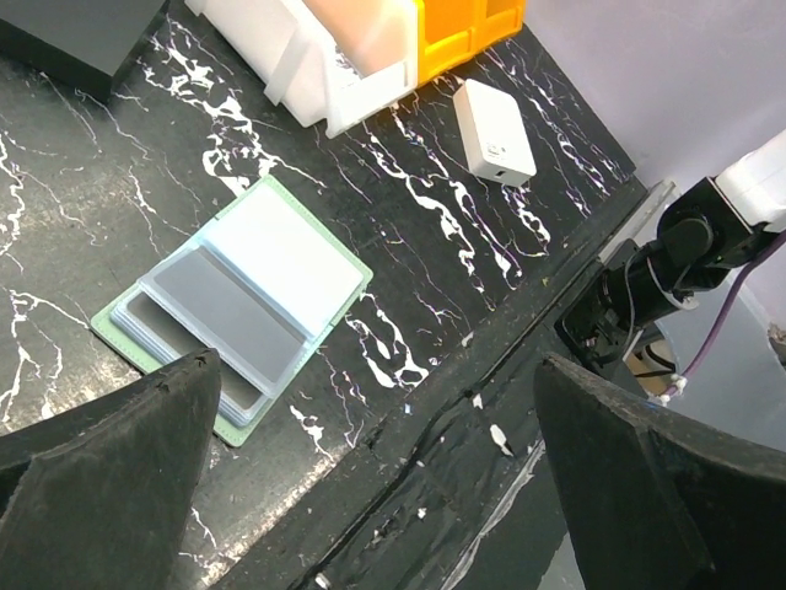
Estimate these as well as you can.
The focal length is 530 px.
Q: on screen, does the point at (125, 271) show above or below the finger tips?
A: Above
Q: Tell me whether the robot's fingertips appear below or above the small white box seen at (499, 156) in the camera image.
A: Below
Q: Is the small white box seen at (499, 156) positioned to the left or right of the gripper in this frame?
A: Right
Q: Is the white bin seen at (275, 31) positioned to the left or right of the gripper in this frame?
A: Left
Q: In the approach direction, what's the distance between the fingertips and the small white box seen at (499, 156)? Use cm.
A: 34.2 cm
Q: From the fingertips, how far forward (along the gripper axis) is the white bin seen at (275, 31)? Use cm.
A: 29.5 cm
